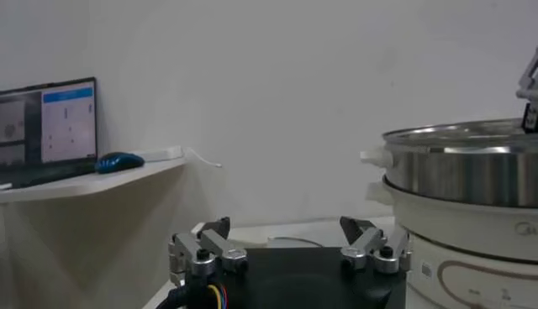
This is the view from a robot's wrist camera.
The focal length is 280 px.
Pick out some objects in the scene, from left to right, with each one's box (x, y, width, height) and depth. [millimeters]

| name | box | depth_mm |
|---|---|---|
| black laptop | [0, 78, 98, 111] | 711 |
| blue computer mouse | [95, 152, 50, 22] | 496 |
| white power adapter | [133, 145, 51, 17] | 655 |
| white electric steamer pot | [361, 119, 177, 190] | 275 |

